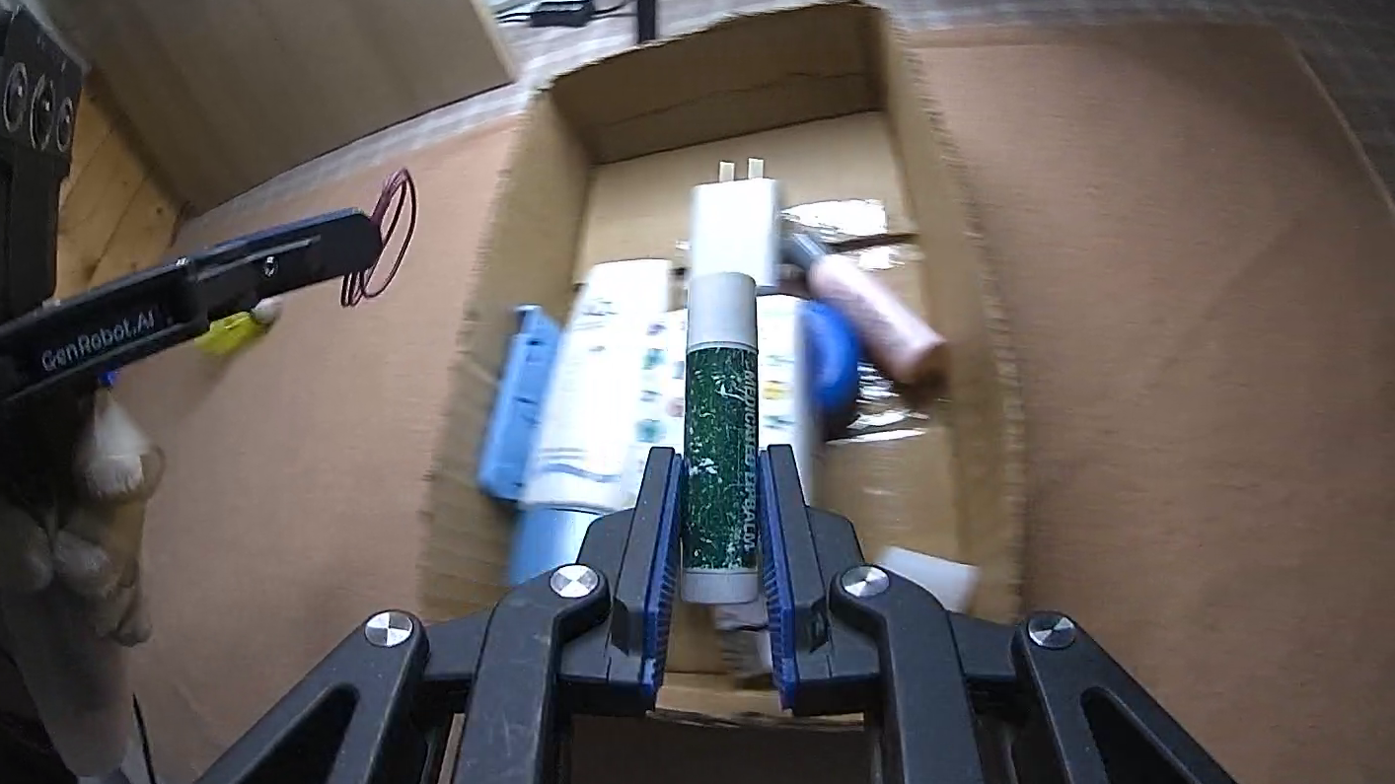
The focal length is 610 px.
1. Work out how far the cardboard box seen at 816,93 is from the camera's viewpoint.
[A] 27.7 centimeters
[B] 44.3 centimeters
A
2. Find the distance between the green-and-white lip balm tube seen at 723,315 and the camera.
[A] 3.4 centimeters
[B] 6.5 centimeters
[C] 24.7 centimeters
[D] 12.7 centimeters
D
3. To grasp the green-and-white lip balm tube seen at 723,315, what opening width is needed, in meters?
0.014 meters
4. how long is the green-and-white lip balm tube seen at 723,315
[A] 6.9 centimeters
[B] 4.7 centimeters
A
